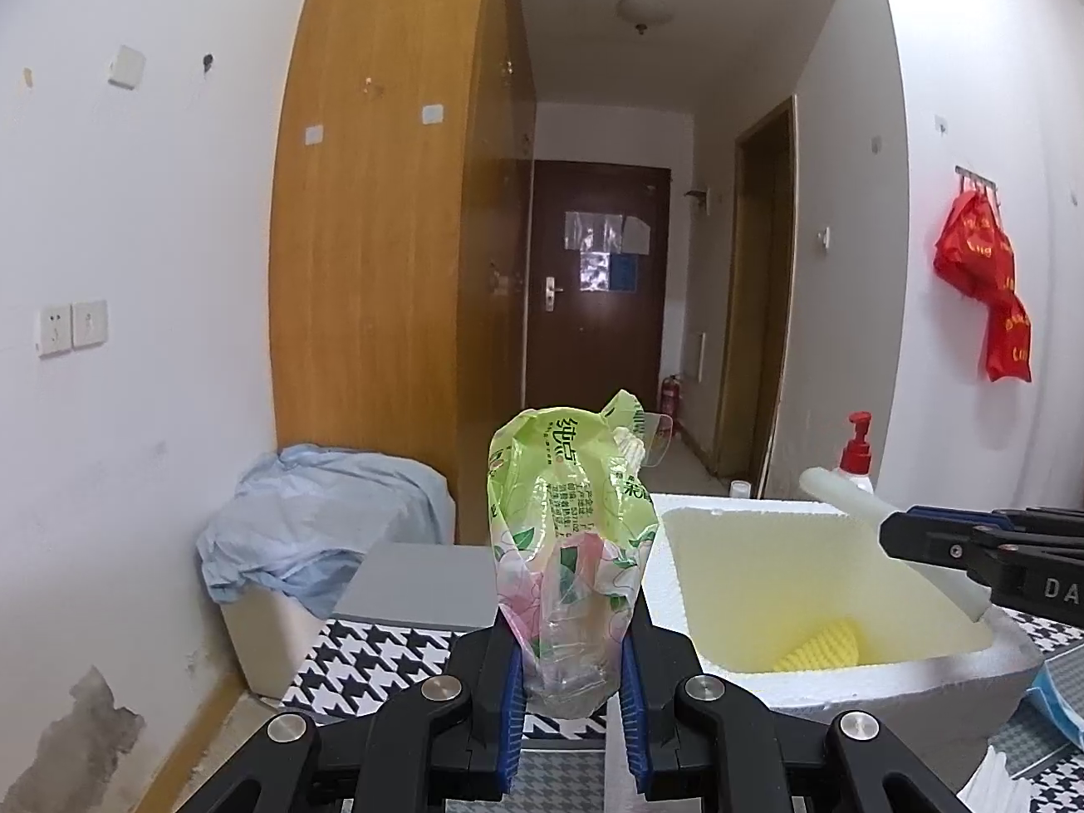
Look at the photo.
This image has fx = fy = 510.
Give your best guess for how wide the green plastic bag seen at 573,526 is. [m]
0.03 metres

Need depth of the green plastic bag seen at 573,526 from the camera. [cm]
11 centimetres

